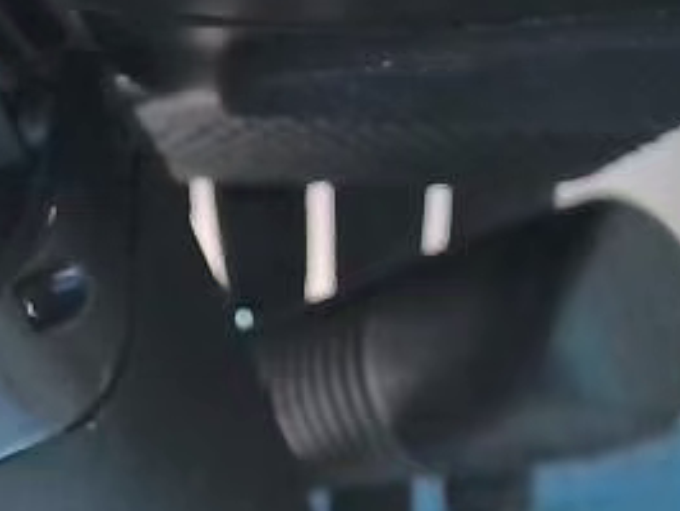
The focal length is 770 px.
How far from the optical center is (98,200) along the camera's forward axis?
0.055 meters

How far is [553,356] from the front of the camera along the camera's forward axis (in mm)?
81

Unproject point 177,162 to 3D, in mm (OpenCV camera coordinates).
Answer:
(-17, -10, 85)

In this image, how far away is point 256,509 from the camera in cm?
6.5

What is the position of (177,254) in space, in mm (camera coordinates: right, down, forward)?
(-13, 0, 62)

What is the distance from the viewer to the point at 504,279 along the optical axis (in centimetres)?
8.7

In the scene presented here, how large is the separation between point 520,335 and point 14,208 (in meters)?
0.052

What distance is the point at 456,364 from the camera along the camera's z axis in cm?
8.5

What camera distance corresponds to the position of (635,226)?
93mm

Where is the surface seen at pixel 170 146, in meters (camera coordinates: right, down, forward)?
(-0.017, -0.010, 0.079)

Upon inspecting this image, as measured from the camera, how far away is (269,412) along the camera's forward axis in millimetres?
71

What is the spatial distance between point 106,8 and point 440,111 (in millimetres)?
25

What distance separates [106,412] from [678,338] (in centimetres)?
7.1

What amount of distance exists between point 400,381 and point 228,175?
31mm

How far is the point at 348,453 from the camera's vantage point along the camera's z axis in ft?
0.309

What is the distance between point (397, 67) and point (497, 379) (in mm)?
38

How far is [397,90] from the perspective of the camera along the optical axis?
5.9 centimetres

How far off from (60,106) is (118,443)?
0.024m
